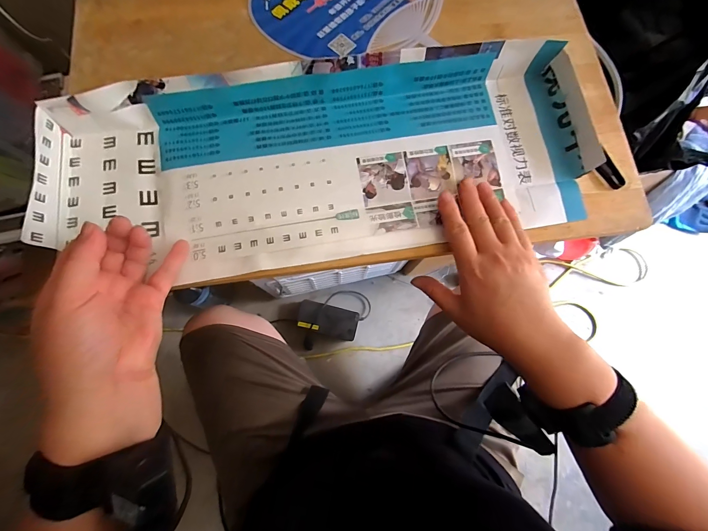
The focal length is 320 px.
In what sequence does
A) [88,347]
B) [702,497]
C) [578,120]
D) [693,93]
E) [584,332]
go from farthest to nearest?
[584,332]
[693,93]
[578,120]
[702,497]
[88,347]

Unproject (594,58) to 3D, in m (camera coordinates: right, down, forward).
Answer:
(0.268, -0.231, 0.352)

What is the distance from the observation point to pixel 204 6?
1.162 ft

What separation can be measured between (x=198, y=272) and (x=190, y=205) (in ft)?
0.213

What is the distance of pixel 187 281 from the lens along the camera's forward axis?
0.281m

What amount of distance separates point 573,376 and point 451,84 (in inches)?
11.68

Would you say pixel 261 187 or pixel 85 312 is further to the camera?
pixel 261 187

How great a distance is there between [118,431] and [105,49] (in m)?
0.380

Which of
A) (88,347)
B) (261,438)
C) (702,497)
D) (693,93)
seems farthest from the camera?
(693,93)

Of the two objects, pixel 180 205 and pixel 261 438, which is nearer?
pixel 180 205

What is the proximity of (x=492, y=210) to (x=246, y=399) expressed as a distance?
0.441 meters

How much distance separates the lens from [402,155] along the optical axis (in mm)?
312

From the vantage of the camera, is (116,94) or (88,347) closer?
(88,347)

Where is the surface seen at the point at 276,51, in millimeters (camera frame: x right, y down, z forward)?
(-84, -231, 342)

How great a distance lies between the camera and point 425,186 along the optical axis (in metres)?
0.309

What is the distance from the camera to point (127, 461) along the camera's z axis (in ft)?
0.629

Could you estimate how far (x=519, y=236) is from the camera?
0.283 metres

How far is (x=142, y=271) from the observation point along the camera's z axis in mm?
273

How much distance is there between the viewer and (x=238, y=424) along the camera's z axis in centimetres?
47.2

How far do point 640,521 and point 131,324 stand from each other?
438mm

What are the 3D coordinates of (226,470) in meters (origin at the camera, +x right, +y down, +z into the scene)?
(-0.184, 0.296, 0.456)

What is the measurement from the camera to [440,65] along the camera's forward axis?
310mm

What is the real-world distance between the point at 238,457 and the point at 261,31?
543 mm
